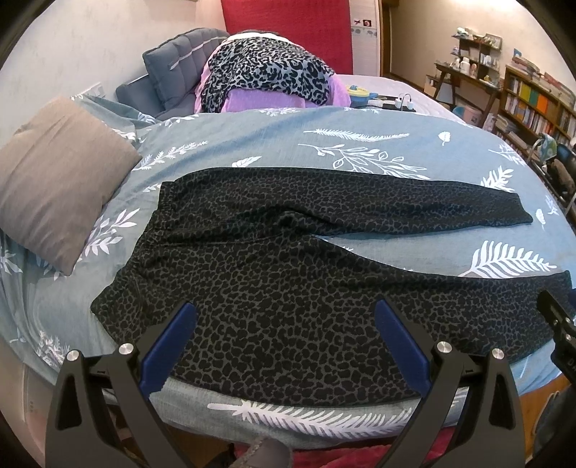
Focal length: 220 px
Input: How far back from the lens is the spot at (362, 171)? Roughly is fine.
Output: From the lens, the spot at (362, 171) is about 44 cm away.
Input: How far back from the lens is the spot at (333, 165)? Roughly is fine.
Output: From the lens, the spot at (333, 165) is about 46 cm away.
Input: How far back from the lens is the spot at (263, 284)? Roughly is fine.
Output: From the lens, the spot at (263, 284) is about 27 cm away.
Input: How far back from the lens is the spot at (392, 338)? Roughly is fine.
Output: From the lens, the spot at (392, 338) is about 9 cm away.
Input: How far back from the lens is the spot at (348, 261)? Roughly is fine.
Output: From the lens, the spot at (348, 261) is about 29 cm away.
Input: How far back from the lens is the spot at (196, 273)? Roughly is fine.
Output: From the lens, the spot at (196, 273) is about 29 cm away.
